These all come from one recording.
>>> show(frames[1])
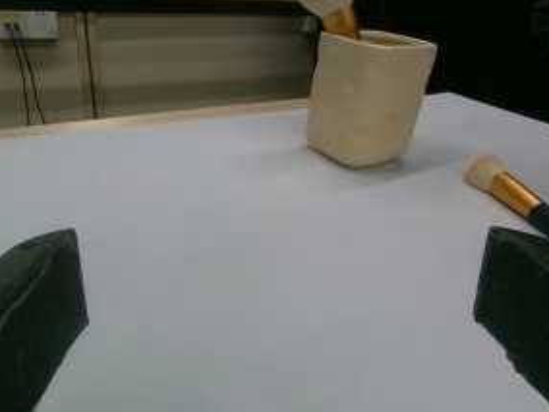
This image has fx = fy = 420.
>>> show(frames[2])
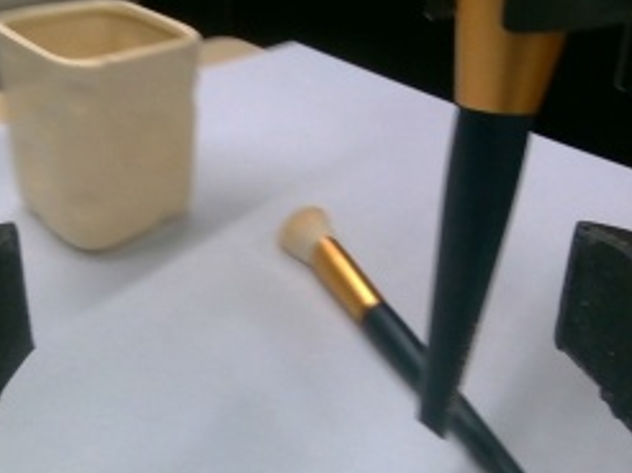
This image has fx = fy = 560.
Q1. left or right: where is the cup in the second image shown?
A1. Left

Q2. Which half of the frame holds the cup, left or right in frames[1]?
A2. Right

